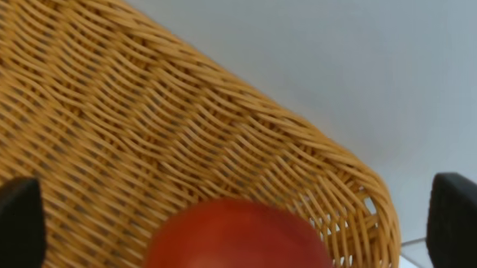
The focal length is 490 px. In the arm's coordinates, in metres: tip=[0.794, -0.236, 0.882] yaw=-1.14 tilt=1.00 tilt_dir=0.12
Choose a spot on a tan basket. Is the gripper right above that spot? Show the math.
Tan basket: pixel (87, 99)
Going straight down, the gripper lands at: (157, 250)
Error right in the picture ≈ -0.022 m
Error up in the picture ≈ 0.078 m
Picture right, in the arm's axes = (cos(yaw), sin(yaw)) = (cos(-1.14), sin(-1.14)) = (0.418, -0.909)
Picture up, in the arm's axes = (-sin(yaw), cos(yaw)) = (0.909, 0.418)
Move = error right × picture right + error up × picture up = -0.022 × (0.418, -0.909) + 0.078 × (0.909, 0.418) = (0.062, 0.053) m
New position = tip + move = (0.794, -0.236) + (0.062, 0.053) = (0.856, -0.183) m
Length of the move = √(0.062² + 0.053²) = 0.082 m
Lined up (within 0.02 m)? 0.082 ≥ 0.02, so no
